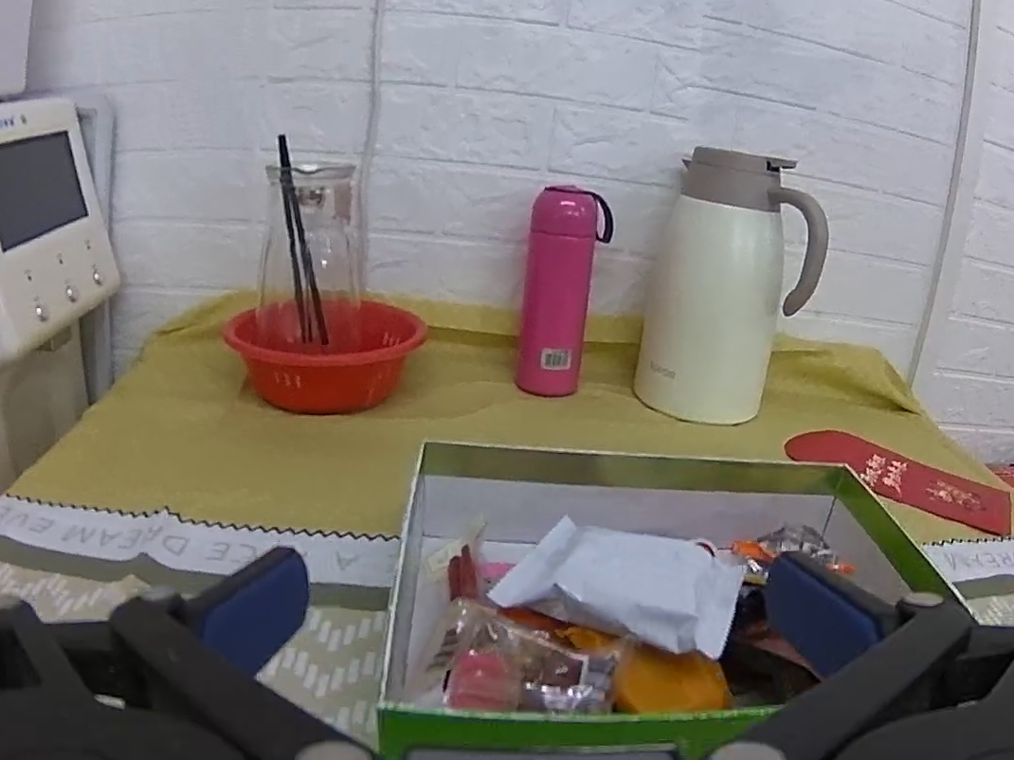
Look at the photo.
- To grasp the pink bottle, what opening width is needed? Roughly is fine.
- approximately 6cm
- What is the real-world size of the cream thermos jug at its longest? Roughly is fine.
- approximately 26cm
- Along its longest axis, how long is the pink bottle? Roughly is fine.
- approximately 20cm
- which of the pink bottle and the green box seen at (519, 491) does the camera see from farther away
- the pink bottle
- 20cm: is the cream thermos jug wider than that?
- no
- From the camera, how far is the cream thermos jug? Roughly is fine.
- approximately 64cm
